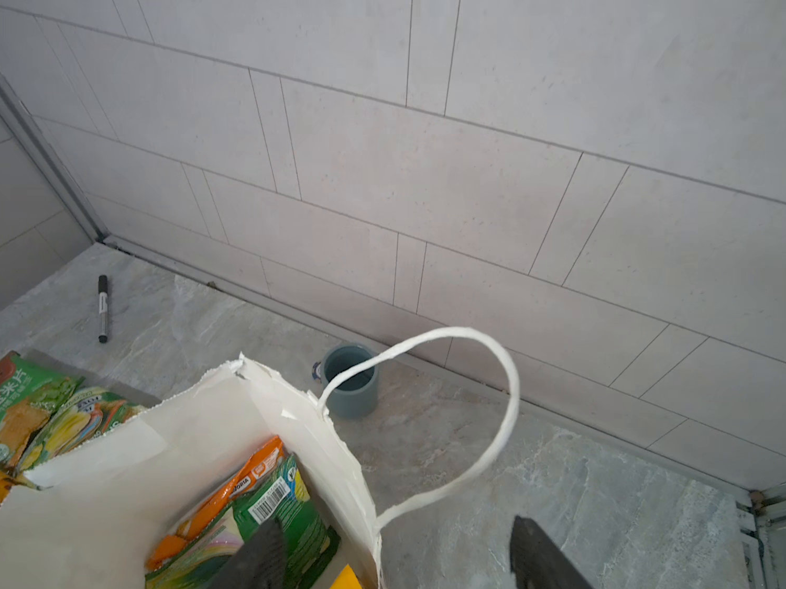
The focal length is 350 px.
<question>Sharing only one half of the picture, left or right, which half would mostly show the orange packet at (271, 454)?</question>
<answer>left</answer>
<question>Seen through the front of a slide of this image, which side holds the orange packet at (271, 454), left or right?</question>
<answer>left</answer>
